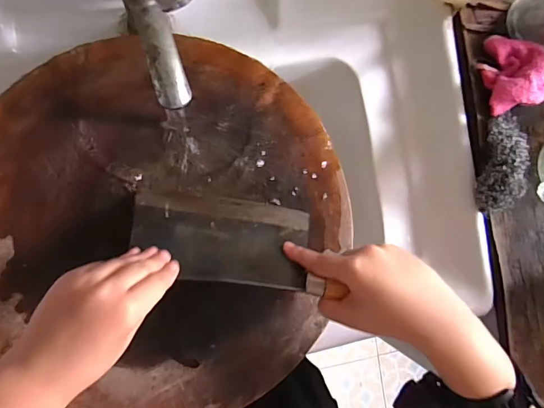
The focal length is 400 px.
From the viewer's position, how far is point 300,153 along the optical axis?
0.43 m

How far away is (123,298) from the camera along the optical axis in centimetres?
25.4

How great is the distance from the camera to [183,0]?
0.854ft

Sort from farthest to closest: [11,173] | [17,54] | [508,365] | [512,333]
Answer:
1. [512,333]
2. [17,54]
3. [11,173]
4. [508,365]

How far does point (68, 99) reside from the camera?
0.39 metres

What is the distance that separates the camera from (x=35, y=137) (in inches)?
14.91

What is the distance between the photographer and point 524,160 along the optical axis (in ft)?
1.41

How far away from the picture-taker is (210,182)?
40.8 centimetres

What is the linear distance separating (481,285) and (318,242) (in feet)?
0.69

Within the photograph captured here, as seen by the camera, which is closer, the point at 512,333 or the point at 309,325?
the point at 309,325

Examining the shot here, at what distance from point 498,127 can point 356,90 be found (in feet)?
0.54

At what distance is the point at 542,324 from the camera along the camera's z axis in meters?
0.48

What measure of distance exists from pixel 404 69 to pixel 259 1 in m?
0.19

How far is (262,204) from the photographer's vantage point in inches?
16.14

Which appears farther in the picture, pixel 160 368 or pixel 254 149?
pixel 254 149

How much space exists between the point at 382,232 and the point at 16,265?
1.304ft

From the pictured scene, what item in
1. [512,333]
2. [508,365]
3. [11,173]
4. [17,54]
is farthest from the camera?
[512,333]

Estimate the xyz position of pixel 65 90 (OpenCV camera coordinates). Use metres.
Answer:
(-0.205, -0.112, 0.387)

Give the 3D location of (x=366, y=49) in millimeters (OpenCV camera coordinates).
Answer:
(117, -193, 496)

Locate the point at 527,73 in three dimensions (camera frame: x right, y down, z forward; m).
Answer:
(0.283, -0.145, 0.446)

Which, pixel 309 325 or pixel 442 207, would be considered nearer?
pixel 309 325

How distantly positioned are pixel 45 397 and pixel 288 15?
1.452 ft

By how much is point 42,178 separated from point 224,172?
0.577 ft
